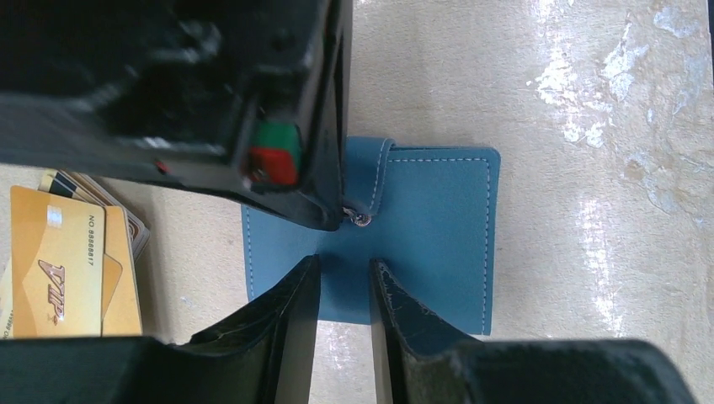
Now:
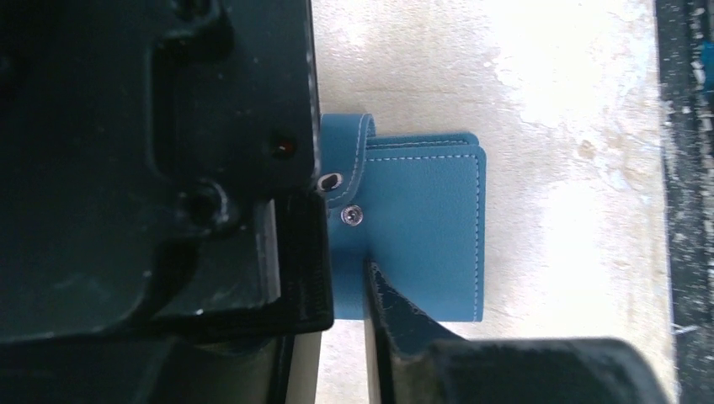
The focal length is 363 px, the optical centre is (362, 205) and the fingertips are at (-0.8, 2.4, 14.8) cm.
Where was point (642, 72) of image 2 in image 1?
[696, 90]
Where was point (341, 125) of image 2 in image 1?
[366, 149]
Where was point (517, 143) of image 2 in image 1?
[559, 163]
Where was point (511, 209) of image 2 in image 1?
[552, 230]
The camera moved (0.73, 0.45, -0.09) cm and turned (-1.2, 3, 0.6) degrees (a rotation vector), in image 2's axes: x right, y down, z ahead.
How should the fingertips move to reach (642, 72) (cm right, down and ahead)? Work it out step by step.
Same point in image 1: (696, 90)
Lens distortion: small
Without the rotation = (696, 90) rotated by (1.2, -3, -0.6) degrees = (663, 84)
Parallax in x = 663 - 642 = 21 px
Pixels from centre = 663 - 362 = 301 px
Depth = (focal length · move right - pixels from centre · move ahead) / parallax = (363 · 0.73 - 301 · (-0.09)) / 21 = (264.99 - (-27.09)) / 21 = 292.08 / 21 = 13.9 cm
Right of the camera ≈ 10.9 cm
Down from the camera ≈ -5.1 cm
From the fingertips = (right, down, depth) - fingertips = (10.9, -5.1, 13.9) - (-0.8, 2.4, 14.8) = (11.7, -7.5, -0.9) cm
Between the fingers? no
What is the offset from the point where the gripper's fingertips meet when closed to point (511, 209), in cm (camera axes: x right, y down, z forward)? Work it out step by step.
Same point in image 1: (552, 230)
Lens distortion: small, but the point shifts too little to triangulate reliably
Depth ≈ 15.1 cm
Right of the camera = (x - centre x) · depth / focal length = (511 - 362) · 15.1 / 363 = 6.2 cm
Down from the camera = (y - centre y) · depth / focal length = (209 - 205) · 15.1 / 363 = 0.2 cm
From the fingertips = (right, down, depth) - fingertips = (6.2, 0.2, 15.1) - (-0.8, 2.4, 14.8) = (7.0, -2.2, 0.3) cm
Between the fingers? no
